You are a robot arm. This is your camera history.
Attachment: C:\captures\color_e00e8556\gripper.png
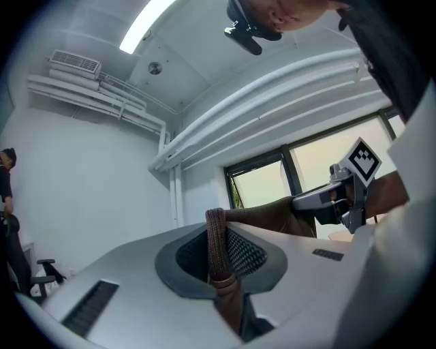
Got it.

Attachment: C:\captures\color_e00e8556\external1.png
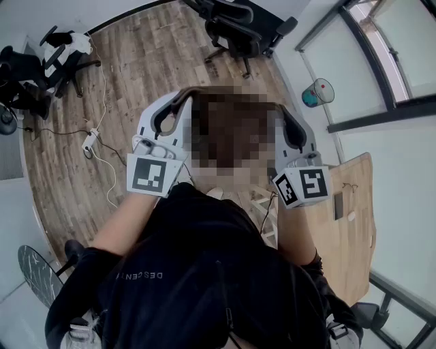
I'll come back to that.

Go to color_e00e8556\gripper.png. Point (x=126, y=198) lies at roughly 1.3 metres from the camera.
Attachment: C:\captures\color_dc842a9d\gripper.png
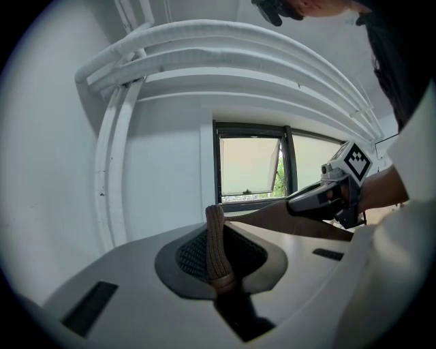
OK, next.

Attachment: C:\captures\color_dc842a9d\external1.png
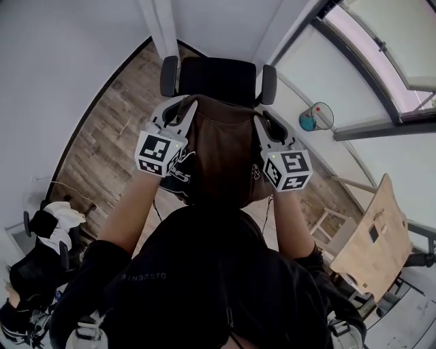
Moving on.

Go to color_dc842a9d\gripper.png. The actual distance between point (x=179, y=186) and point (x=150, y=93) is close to 0.9 metres.
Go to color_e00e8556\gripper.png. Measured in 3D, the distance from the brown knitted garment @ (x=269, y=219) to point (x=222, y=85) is 2.1 metres.
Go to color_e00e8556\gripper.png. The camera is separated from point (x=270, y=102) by 0.8 metres.
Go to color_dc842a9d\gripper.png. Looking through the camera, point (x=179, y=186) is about 0.7 metres away.
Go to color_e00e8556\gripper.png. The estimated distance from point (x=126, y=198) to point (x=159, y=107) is 2.0 metres.
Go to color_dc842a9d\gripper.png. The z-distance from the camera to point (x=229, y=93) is 0.8 metres.
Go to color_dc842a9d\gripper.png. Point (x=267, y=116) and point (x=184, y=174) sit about 1.0 metres from each other.
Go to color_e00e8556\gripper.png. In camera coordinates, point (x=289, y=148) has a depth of 1.1 metres.
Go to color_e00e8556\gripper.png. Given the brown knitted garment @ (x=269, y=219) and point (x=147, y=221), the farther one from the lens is point (x=147, y=221).
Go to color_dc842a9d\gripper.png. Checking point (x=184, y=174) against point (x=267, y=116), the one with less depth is point (x=184, y=174).
